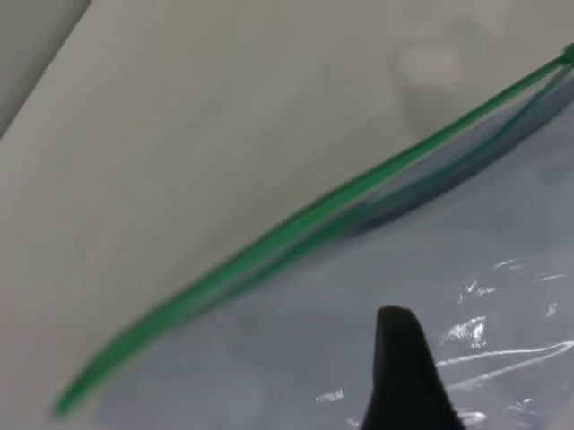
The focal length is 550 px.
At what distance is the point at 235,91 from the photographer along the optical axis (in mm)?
383

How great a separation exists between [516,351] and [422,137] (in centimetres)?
14.8

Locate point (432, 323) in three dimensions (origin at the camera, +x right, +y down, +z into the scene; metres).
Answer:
(0.087, 0.064, 0.343)

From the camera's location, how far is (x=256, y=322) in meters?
0.351

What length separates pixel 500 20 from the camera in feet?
1.265

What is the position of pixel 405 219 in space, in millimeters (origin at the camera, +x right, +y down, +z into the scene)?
(73, -2, 356)

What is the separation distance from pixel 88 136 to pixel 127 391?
17.4 cm

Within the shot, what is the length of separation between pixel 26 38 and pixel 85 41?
0.135 ft

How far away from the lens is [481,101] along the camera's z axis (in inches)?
14.63

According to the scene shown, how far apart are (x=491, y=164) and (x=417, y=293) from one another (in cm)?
9.8

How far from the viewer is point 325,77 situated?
382mm

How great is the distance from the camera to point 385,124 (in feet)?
1.220

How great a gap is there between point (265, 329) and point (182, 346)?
0.054 m

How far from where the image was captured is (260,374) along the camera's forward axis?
345 mm

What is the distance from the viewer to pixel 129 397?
1.140 feet

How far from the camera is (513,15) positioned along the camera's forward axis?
1.265ft

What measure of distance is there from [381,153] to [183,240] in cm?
14.4

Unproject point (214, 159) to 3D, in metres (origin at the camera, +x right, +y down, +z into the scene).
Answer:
(-0.053, -0.043, 0.375)
